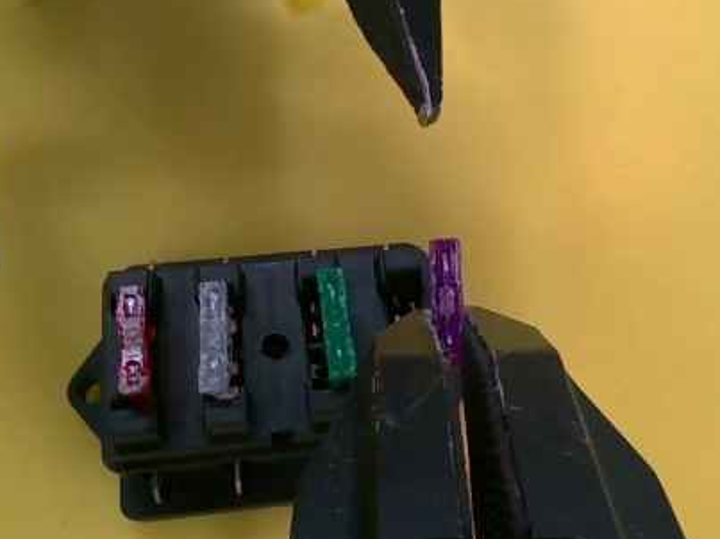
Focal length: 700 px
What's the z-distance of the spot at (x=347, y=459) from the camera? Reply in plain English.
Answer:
Relative to the camera, the spot at (x=347, y=459) sits at a depth of 6.9 centimetres.
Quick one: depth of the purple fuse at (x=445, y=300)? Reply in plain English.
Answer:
The photo places the purple fuse at (x=445, y=300) at a depth of 11.1 centimetres.
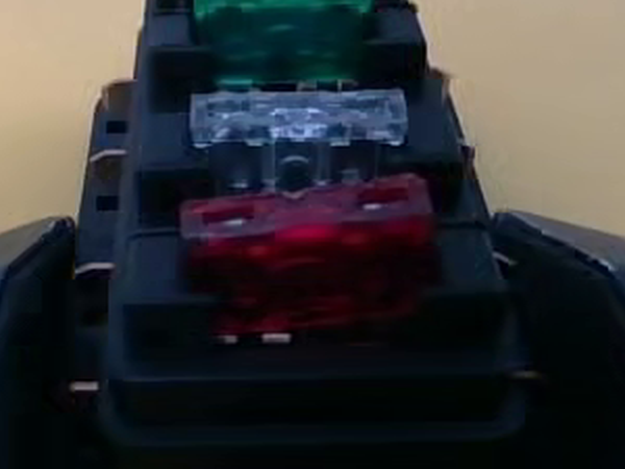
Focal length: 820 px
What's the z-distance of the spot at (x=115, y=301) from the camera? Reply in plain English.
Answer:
Relative to the camera, the spot at (x=115, y=301) sits at a depth of 7.3 centimetres.
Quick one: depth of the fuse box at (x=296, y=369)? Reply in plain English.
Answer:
The photo places the fuse box at (x=296, y=369) at a depth of 7.3 centimetres.
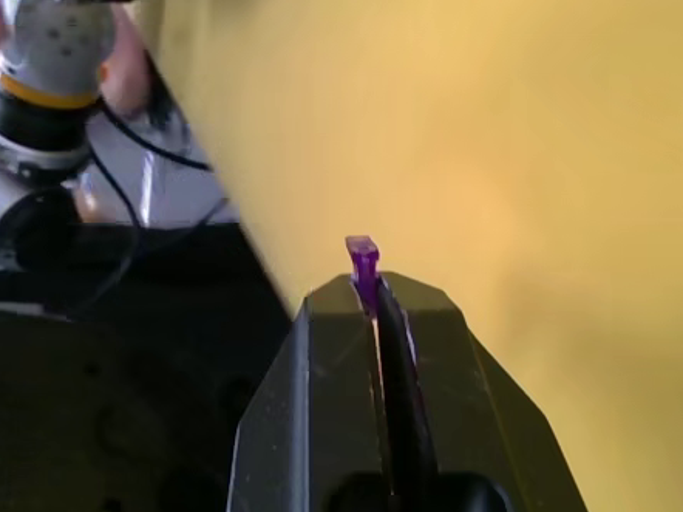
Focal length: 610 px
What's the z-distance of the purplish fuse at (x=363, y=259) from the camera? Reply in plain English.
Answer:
Relative to the camera, the purplish fuse at (x=363, y=259) sits at a depth of 10.5 centimetres.
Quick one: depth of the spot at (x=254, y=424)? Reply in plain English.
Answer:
The photo places the spot at (x=254, y=424) at a depth of 6.9 centimetres.
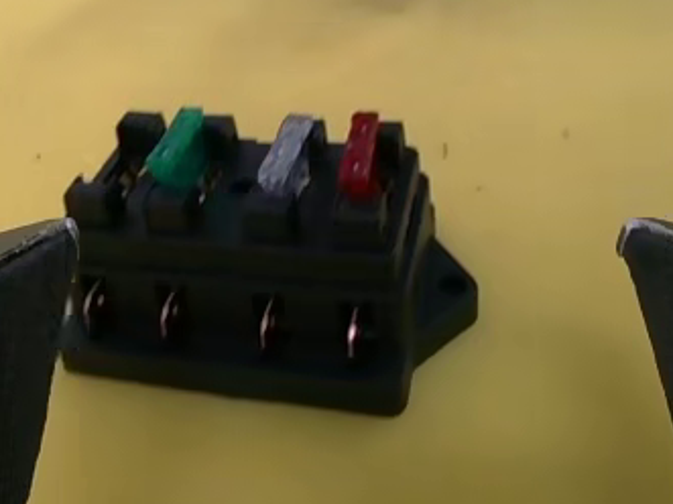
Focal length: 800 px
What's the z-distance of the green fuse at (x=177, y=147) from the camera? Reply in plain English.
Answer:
Relative to the camera, the green fuse at (x=177, y=147) sits at a depth of 13.8 centimetres.
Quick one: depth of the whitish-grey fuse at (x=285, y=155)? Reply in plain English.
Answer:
The photo places the whitish-grey fuse at (x=285, y=155) at a depth of 13.9 centimetres.
